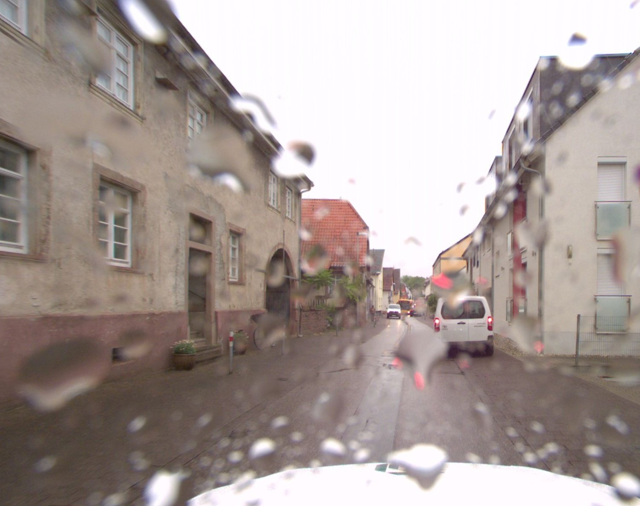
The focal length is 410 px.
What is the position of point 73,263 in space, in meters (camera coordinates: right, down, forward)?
(-3.68, 0.22, 7.36)

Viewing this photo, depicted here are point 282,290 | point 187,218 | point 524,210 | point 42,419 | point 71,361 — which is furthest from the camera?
point 282,290

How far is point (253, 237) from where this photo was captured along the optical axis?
14.7m

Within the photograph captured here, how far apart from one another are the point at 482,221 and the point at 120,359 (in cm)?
1896

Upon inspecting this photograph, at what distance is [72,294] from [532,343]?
12649 millimetres

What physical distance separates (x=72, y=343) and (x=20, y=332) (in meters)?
0.89

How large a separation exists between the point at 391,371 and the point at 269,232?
8378 millimetres

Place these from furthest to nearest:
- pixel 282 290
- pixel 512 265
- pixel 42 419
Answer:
pixel 282 290, pixel 512 265, pixel 42 419

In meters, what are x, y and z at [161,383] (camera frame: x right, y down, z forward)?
(-2.81, 2.39, 8.12)

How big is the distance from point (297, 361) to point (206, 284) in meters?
3.15

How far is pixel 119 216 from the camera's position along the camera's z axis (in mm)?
9154

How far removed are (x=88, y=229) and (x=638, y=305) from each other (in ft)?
45.0

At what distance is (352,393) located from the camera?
7001 mm

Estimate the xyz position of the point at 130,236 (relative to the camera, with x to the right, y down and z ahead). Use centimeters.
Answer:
(-350, -25, 902)

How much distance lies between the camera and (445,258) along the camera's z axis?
61.5 meters

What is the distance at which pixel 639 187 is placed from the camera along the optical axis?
3.47 meters

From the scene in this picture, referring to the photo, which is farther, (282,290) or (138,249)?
(282,290)

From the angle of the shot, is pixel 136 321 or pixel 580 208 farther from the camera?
pixel 580 208

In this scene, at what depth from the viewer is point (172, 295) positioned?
9850mm

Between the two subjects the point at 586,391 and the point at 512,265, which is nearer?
the point at 586,391

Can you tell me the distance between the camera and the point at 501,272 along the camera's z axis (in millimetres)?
19290

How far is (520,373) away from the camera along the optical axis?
7924mm

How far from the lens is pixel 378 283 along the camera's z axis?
6274 cm
